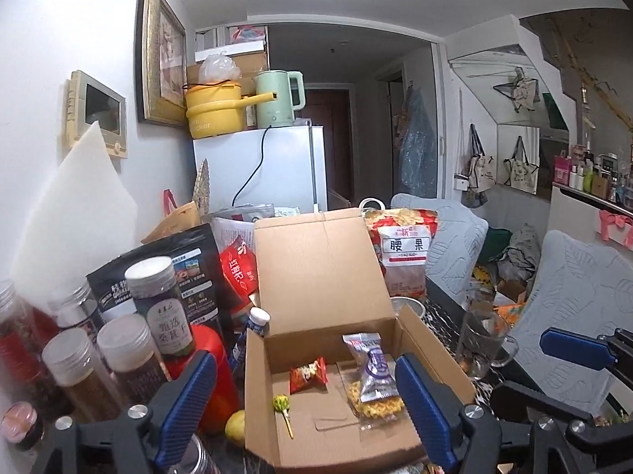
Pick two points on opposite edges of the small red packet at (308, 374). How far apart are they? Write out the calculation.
True size ≈ 6.3 cm
Edge pixels: (289, 379), (326, 371)
Size in pixels = sqrt((326 - 289)^2 + (379 - 371)^2) = 38 px
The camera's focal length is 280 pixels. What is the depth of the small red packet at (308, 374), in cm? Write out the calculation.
Depth = focal length * true size / size in pixels = 280 * 6.3 / 38 = 46.4 cm
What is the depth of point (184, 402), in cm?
8.1
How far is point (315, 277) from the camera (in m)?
0.51
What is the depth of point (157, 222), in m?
0.77
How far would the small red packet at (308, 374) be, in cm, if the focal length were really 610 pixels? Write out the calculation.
Depth = focal length * true size / size in pixels = 610 * 6.3 / 38 = 101.1 cm
